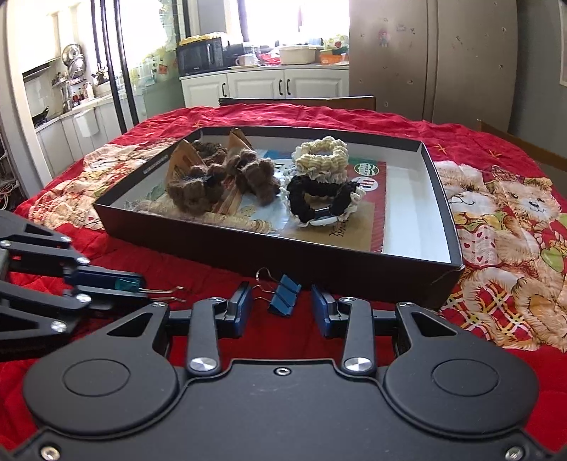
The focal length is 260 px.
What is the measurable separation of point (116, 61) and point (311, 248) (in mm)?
2023

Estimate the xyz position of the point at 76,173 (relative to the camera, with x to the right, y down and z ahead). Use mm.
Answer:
(-405, -99, 399)

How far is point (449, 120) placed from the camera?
106.4cm

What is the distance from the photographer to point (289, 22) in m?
1.699

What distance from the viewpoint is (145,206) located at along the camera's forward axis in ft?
0.872

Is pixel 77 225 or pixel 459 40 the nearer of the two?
pixel 77 225

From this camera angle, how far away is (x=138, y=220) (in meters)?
0.198

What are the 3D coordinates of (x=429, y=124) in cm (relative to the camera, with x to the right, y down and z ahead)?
(30.2, -20.1, 45.2)

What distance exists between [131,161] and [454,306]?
0.497m

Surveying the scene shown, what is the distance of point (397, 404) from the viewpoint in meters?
0.040

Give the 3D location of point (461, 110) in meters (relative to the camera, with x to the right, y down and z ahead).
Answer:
(0.903, -0.565, 1.008)

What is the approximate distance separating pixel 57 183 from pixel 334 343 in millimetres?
541

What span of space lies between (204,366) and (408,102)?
1.395 m

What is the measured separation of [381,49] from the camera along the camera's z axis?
100.7cm

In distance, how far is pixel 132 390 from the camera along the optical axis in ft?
0.133

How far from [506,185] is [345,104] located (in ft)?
1.576

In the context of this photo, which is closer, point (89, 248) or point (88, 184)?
point (89, 248)

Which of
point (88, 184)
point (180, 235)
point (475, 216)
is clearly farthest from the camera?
point (88, 184)

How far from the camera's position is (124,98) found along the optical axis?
1.543 meters

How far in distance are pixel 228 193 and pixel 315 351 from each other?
19.0 cm

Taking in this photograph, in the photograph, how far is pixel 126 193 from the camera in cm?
26.2

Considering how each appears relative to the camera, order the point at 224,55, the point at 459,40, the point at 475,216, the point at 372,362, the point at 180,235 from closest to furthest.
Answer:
the point at 372,362 < the point at 180,235 < the point at 475,216 < the point at 459,40 < the point at 224,55

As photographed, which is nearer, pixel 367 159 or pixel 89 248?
pixel 89 248
